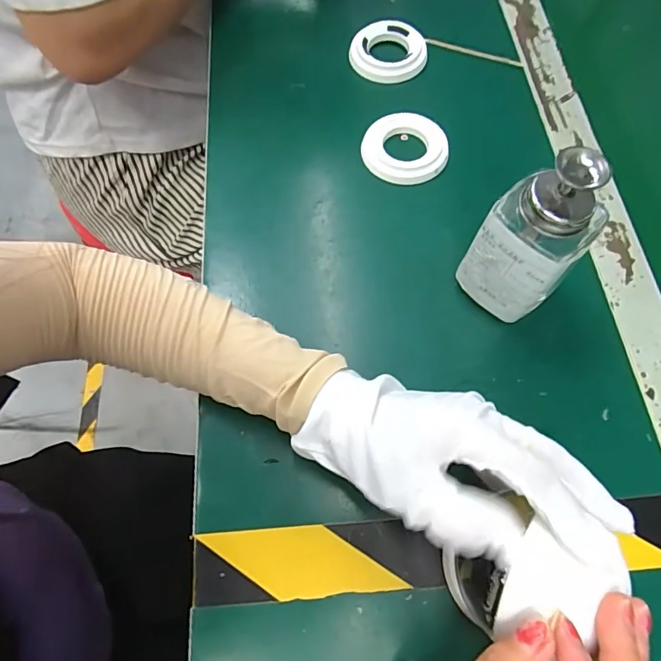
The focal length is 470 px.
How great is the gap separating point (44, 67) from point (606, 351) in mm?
571

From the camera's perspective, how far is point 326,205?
1.253ft

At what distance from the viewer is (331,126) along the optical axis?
16.82 inches

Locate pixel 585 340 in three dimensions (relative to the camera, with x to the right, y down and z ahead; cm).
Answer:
(18.3, 0.7, 33.6)

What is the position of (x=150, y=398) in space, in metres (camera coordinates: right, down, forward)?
(-0.451, 0.170, 1.162)

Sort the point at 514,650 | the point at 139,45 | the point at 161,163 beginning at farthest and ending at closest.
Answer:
the point at 161,163, the point at 139,45, the point at 514,650

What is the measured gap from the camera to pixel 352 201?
15.13 inches

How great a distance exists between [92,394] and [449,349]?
1025mm

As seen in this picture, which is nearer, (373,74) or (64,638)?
(64,638)

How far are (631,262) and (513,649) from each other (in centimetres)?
29.6

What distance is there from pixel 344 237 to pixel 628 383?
227mm

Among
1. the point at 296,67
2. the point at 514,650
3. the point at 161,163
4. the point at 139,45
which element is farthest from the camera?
the point at 161,163

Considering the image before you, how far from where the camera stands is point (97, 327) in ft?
0.915

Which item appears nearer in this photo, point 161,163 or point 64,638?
point 64,638

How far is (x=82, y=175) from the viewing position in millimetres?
579

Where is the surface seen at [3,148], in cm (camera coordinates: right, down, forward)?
(-111.9, -62.1, 157.0)

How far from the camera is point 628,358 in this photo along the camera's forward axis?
12.95 inches

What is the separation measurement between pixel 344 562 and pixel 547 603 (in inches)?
4.59

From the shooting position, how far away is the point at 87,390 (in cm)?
110.2

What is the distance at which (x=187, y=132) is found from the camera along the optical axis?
1.902ft

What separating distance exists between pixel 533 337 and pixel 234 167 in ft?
0.937

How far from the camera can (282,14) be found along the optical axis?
0.509 m
